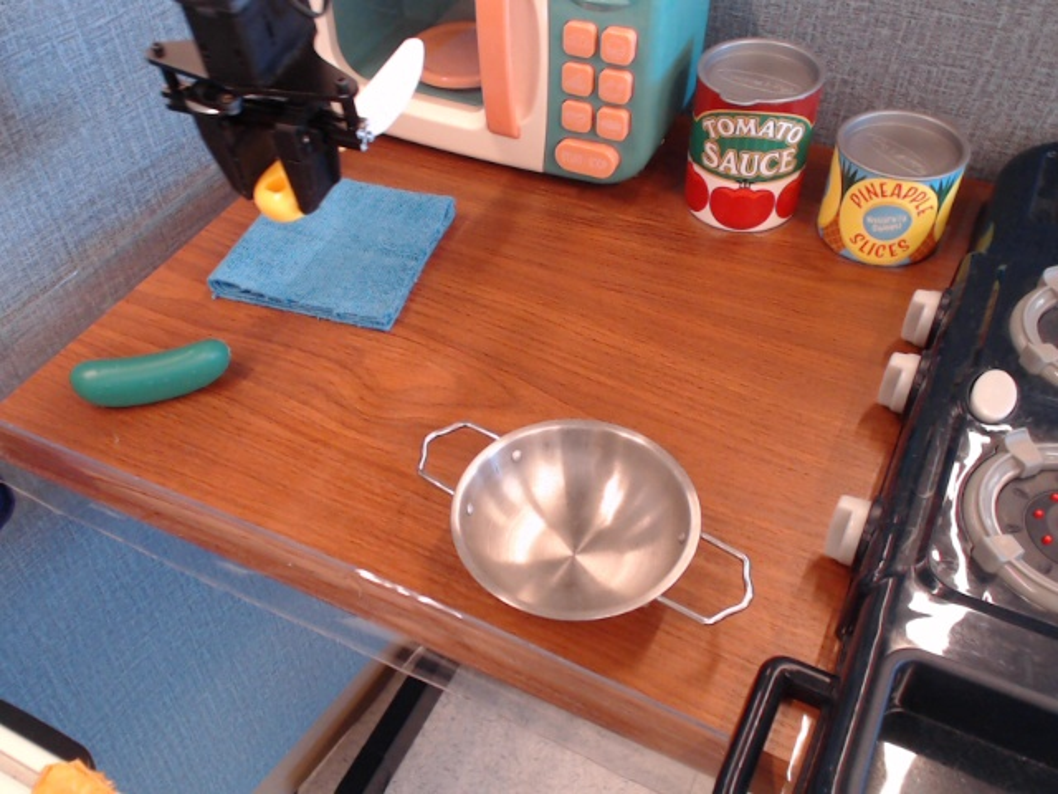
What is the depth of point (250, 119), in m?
0.44
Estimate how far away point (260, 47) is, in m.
0.40
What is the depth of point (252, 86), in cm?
41.1
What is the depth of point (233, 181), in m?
0.46
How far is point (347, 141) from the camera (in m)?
0.42
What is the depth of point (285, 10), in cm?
41.0
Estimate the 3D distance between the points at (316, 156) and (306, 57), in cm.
4.1
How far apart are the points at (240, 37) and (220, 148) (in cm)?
6.7
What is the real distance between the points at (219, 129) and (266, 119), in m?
0.02
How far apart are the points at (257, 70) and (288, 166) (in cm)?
4.5
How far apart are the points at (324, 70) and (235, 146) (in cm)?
6.3
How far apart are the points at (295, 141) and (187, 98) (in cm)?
6.2
